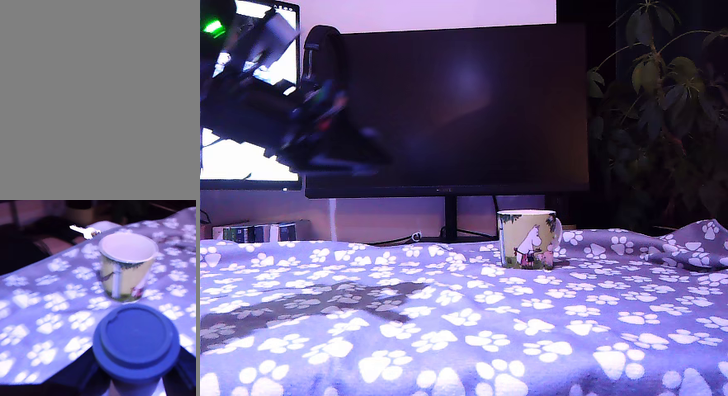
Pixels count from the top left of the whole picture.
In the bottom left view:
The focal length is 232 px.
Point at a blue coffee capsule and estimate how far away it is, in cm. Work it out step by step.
Position in the image: (136, 341)
Endpoints: (112, 377), (159, 312)
Span in pixels = √((159 − 112)² + (377 − 312)²) = 80 px
Physical span ≈ 3.3 cm
Depth = focal length × physical span ÷ span in pixels = 232 × 3.3 ÷ 80 = 9.6 cm
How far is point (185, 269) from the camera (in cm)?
44.2
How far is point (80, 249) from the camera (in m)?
0.43
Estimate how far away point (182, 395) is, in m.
0.08
